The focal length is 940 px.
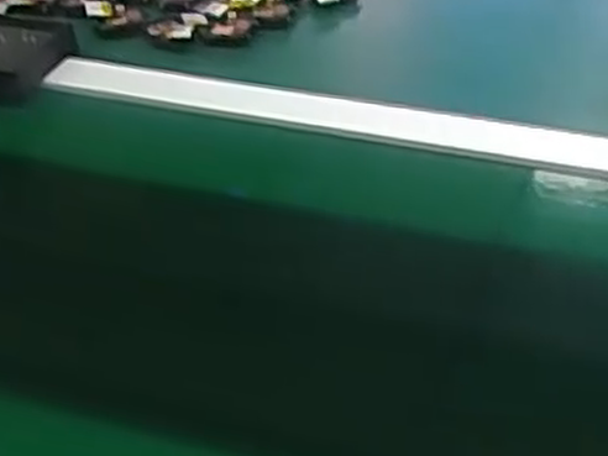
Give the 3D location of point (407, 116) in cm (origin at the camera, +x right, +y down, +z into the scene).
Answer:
(8.2, -8.6, 75.4)

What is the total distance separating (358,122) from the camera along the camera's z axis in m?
0.744

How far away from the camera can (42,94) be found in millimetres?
765

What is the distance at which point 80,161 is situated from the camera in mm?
794

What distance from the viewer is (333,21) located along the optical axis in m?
0.873

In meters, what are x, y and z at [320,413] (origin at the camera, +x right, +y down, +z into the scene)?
(0.016, 0.175, 0.876)

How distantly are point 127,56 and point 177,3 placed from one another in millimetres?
94

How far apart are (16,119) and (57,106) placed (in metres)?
0.049

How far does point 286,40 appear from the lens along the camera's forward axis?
84.1cm

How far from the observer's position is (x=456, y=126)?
0.746 meters

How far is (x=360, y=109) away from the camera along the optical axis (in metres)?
0.743

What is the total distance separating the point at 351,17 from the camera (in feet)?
2.901

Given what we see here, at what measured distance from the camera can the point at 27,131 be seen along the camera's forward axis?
2.610 ft

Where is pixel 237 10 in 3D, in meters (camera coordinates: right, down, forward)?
(-0.054, -0.182, 0.841)
